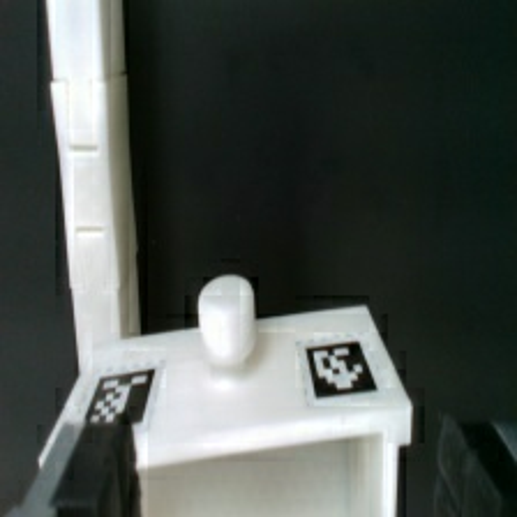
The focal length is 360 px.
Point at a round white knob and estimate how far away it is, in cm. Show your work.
Position in the image: (227, 319)
Edges: (199, 321), (255, 321)
Apparent size = 255 − 199 = 56 px
Actual size ≈ 1.8 cm
Depth = focal length × actual size / apparent size = 360 × 1.8 / 56 = 11.6 cm
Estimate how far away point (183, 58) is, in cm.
17.6
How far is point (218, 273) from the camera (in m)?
0.20
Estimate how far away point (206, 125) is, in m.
0.18
